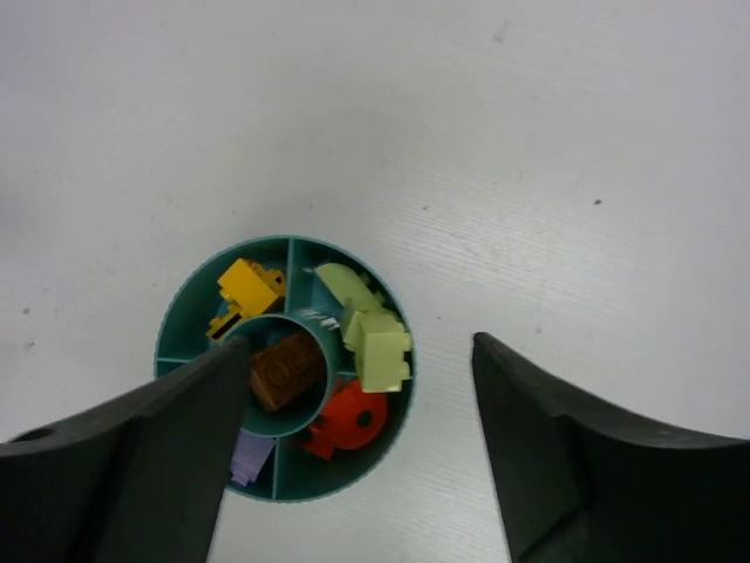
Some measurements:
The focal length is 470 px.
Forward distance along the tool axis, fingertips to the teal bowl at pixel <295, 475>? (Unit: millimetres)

9 mm.

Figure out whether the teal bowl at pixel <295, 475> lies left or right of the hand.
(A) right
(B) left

(B) left

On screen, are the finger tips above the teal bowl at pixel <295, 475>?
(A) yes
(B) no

(A) yes

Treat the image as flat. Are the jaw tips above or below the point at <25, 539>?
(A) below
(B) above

(B) above

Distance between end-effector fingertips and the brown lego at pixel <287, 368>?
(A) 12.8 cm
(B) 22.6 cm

(A) 12.8 cm

